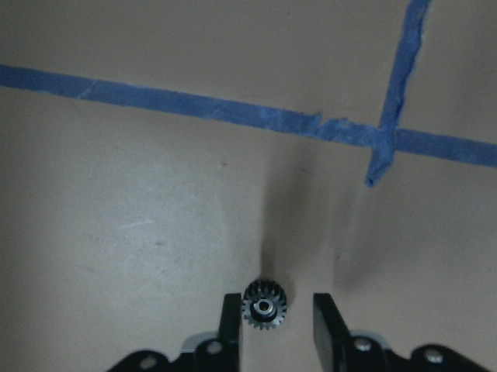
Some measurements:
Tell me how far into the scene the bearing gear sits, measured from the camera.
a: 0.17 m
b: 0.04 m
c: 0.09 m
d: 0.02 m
a
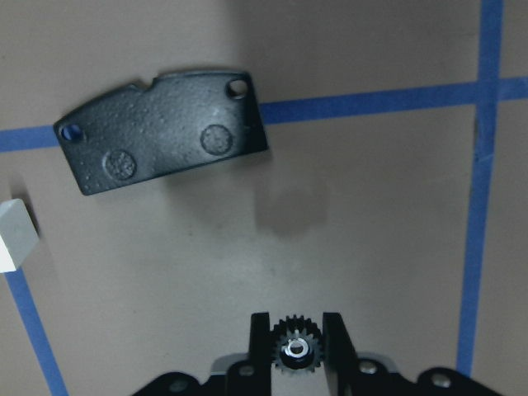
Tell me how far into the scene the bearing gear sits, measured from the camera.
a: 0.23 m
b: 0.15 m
b
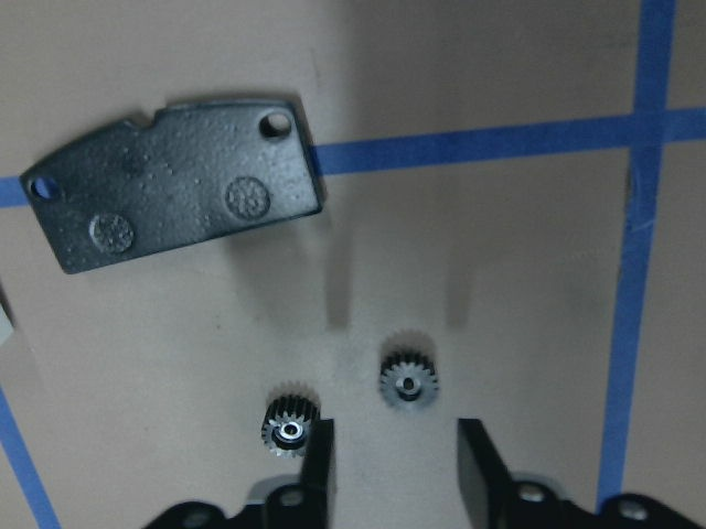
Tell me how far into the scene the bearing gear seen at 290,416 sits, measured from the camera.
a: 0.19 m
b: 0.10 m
a
